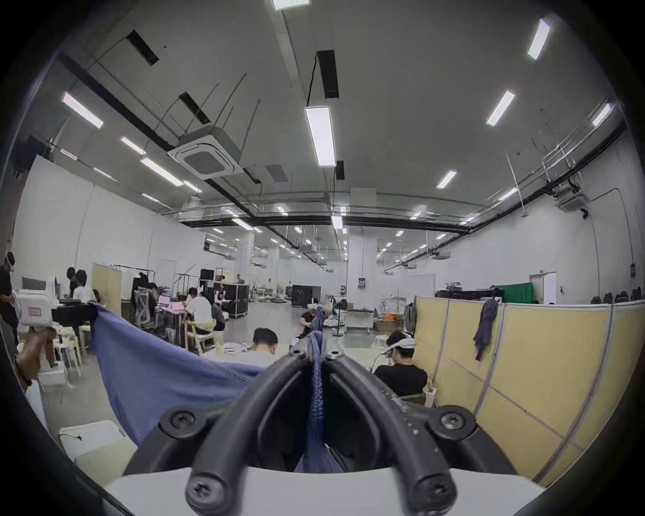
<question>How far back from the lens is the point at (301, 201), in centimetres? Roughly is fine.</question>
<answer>About 628 centimetres.</answer>
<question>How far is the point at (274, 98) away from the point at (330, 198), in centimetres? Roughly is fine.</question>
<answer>About 351 centimetres.</answer>
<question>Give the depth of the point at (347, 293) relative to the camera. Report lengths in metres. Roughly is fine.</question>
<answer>About 6.37 metres.</answer>
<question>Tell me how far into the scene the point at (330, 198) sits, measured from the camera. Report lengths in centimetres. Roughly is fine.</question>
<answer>About 602 centimetres.</answer>
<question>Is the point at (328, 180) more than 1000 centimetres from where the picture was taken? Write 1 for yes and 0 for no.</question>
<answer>0</answer>
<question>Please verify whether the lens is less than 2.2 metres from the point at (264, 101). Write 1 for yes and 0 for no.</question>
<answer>0</answer>
